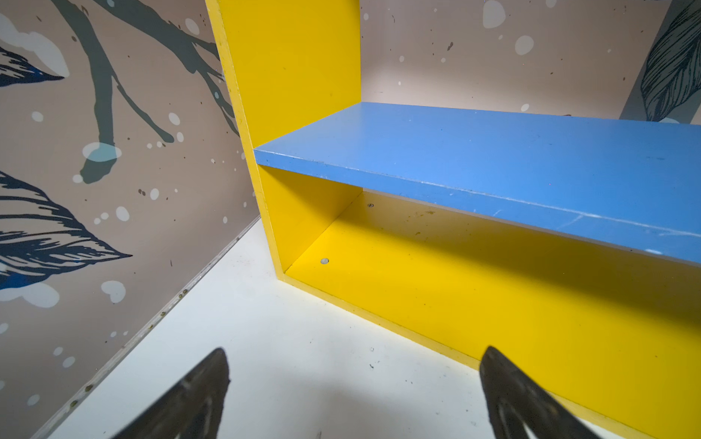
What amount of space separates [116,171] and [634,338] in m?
0.49

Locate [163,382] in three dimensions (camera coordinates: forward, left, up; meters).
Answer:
(0.206, 0.150, -0.122)

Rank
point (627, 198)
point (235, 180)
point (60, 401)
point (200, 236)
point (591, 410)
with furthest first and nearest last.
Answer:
1. point (235, 180)
2. point (200, 236)
3. point (60, 401)
4. point (591, 410)
5. point (627, 198)

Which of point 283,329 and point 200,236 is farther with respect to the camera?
point 200,236

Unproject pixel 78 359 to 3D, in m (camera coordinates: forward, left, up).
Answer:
(0.247, 0.261, -0.126)

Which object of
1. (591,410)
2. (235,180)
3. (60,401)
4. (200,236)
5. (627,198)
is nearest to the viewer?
(627,198)

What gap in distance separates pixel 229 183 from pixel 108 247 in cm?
17.3

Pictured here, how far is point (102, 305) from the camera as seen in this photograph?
26.0 centimetres

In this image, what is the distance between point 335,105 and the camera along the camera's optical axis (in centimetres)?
29.7

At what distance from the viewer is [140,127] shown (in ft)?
0.90

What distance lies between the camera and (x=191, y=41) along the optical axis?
314mm

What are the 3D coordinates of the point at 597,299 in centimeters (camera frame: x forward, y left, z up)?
(23.5, -23.0, -7.0)

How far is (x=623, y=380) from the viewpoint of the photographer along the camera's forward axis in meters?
0.18

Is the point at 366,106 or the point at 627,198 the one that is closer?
the point at 627,198

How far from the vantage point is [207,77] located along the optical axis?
342 millimetres

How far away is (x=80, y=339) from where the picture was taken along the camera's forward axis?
0.807 ft

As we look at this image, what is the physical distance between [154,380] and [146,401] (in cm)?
1.4

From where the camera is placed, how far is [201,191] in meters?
0.36

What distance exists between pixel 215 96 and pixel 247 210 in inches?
6.87

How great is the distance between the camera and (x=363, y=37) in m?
0.41

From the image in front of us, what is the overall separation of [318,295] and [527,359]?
187 millimetres

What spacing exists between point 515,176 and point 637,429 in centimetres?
17.3

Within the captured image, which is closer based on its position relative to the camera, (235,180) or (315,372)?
(315,372)
